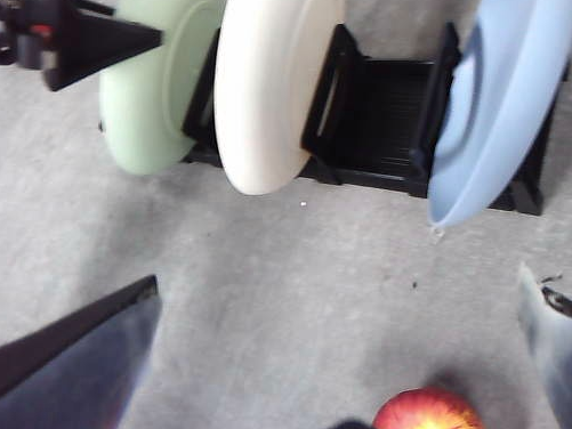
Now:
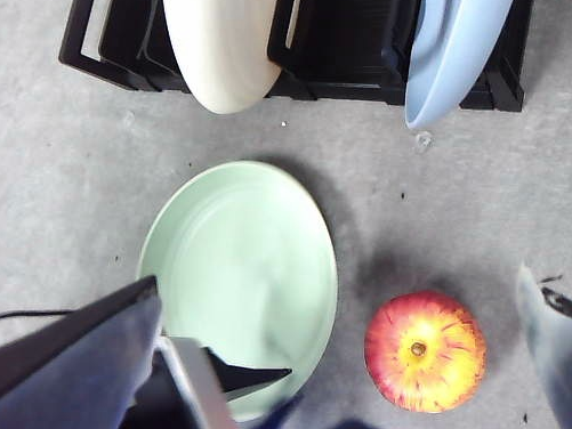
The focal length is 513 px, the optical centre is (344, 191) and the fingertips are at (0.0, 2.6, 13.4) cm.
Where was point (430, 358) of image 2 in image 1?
out of view
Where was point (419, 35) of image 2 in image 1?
[444, 135]
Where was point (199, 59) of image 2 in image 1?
[237, 141]
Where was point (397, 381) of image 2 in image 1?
out of view
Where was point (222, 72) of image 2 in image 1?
[256, 154]
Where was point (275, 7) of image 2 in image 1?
[312, 100]
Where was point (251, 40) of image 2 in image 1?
[287, 130]
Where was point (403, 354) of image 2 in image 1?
out of view
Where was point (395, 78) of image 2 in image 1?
[420, 172]
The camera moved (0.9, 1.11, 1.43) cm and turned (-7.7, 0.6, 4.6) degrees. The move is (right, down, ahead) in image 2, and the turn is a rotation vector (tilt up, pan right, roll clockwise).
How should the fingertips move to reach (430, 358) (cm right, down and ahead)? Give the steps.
Same point in image 1: out of view, so can't triangulate
Estimated depth ~ 29.2 cm
Right of the camera = (x - centre x) * depth / focal length = (430 - 344) * 29.2 / 513 = 4.9 cm
Down from the camera = (y - centre y) * depth / focal length = (358 - 191) * 29.2 / 513 = 9.5 cm
From the fingertips = (right, down, depth) - fingertips = (4.9, 9.5, 29.2) - (0.0, 2.6, 13.4) = (4.9, 6.9, 15.8) cm
Is that point where the fingertips would close? no
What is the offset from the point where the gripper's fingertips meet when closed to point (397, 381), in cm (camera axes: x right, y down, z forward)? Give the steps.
Same point in image 1: out of view, so can't triangulate
Estimated depth ~ 29.5 cm
Right of the camera = (x - centre x) * depth / focal length = (397 - 344) * 29.5 / 513 = 3.0 cm
Down from the camera = (y - centre y) * depth / focal length = (381 - 191) * 29.5 / 513 = 10.9 cm
From the fingertips = (right, down, depth) - fingertips = (3.0, 10.9, 29.5) - (0.0, 2.6, 13.4) = (3.0, 8.3, 16.1) cm
Is that point where the fingertips would close? no
